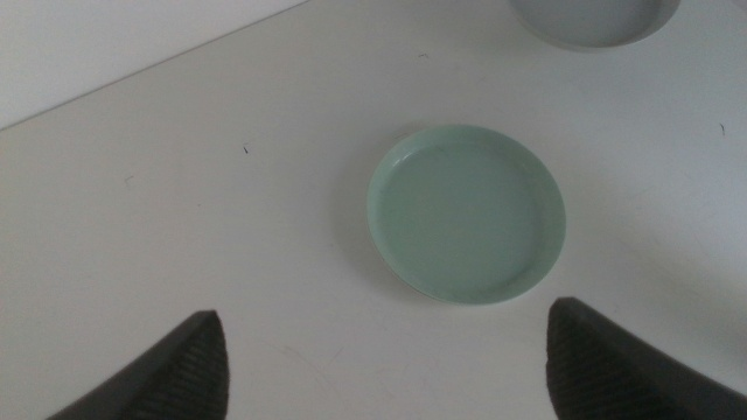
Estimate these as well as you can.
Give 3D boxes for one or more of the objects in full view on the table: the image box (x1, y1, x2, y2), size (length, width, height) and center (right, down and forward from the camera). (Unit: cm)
1. green plate: [366, 125, 565, 304]; [18.5, 18.2, 1.9]; [8.6, 0.2, 51.2] cm

